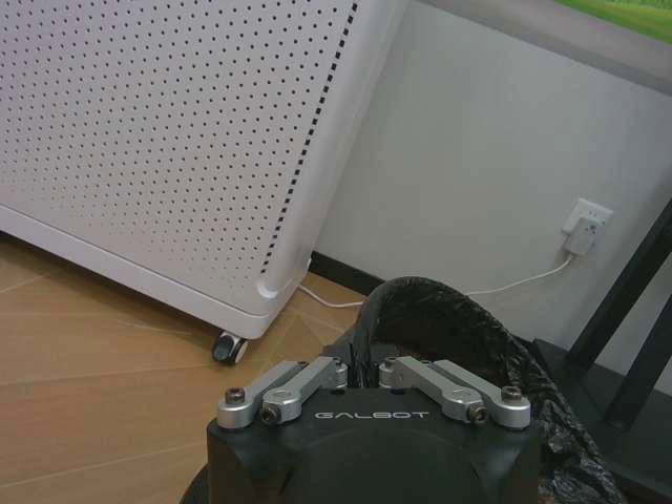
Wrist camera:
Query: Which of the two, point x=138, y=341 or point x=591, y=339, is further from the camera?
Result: point x=591, y=339
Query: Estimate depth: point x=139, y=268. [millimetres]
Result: 614
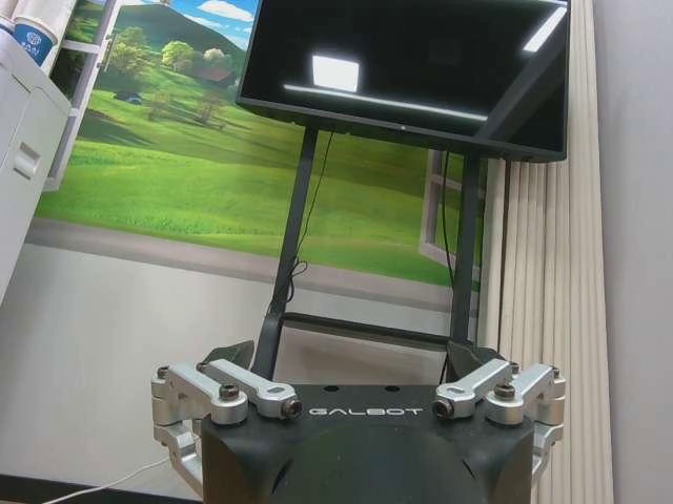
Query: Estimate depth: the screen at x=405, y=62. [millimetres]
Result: 1170
